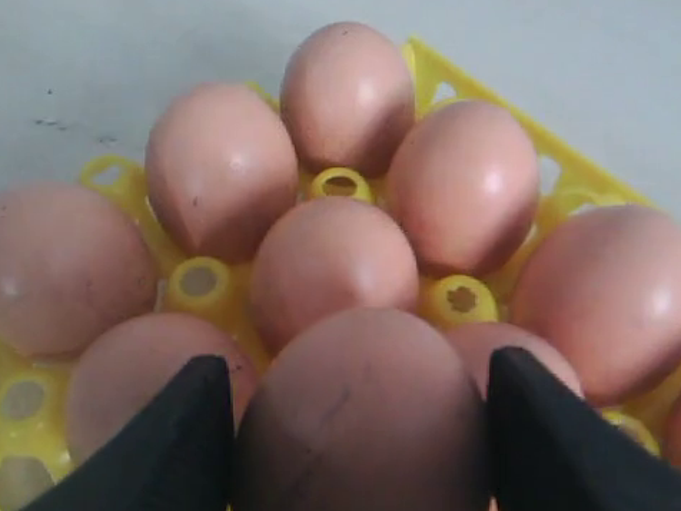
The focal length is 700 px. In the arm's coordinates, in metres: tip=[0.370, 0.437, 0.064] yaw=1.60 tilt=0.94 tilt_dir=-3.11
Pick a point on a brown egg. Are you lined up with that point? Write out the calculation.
Brown egg: pixel (358, 453)
Spot straight below the gripper: (357, 406)
Offset right in the image ≈ 0.000 m
Offset up in the image ≈ -0.012 m
Image right, in the arm's axes = (cos(yaw), sin(yaw)) = (cos(1.60), sin(1.60)) = (-0.029, 1.000)
Image up, in the arm's axes = (-sin(yaw), cos(yaw)) = (-1.000, -0.029)
Move = offset right × image right + offset up × image up = 0.000 × (-0.029, 1.000) + (-0.012) × (-1.000, -0.029) = (0.012, 0.000) m
Goal = tip + move = (0.370, 0.437) + (0.012, 0.000) = (0.382, 0.437) m
Distance to move = √(0.012² + 0.000²) = 0.012 m
Lined up (within 0.02 m)? 0.012 < 0.02, so yes
